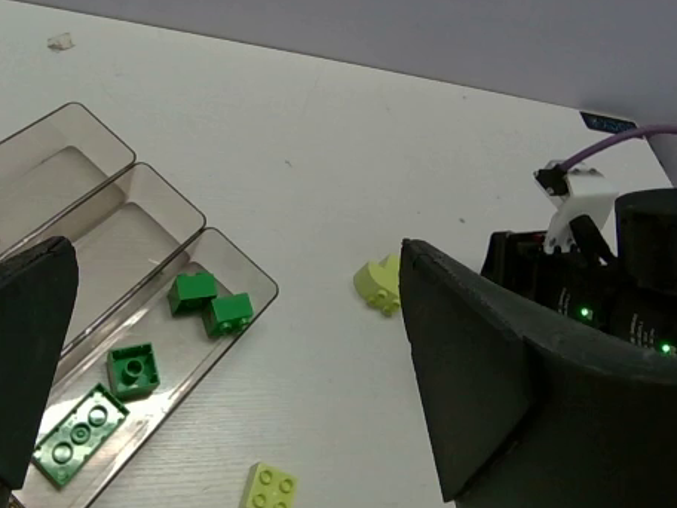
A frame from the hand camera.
The gripper backs away from the small green brick at (229, 314) by moving to the right.
From the square lime lego at (272, 489), the jaws are off to the left as seen in the photo.
In image terms, the vertical direction the square lime lego at (272, 489) must move to reach the small green brick at (229, 314) is up.
